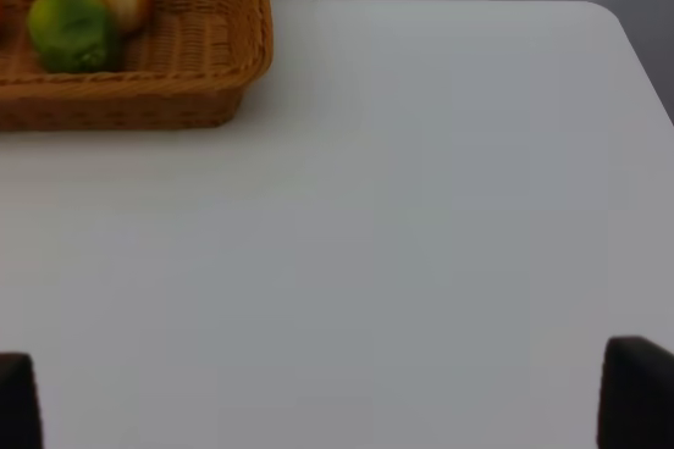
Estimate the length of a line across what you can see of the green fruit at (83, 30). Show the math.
True size ≈ 6.0 cm
Endpoints: (29, 36), (116, 27)
Size in the image = √((116 − 29)² + (36 − 27)²) = 87 px
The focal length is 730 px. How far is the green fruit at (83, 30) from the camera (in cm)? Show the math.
Distance = focal length × true size ÷ size in the image = 730 × 6.0 ÷ 87 = 50.3 cm
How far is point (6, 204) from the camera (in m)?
0.50
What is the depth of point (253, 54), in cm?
51.5
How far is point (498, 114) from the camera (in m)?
0.58
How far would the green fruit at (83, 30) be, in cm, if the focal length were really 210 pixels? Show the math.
Distance = focal length × true size ÷ size in the image = 210 × 6.0 ÷ 87 = 14.5 cm
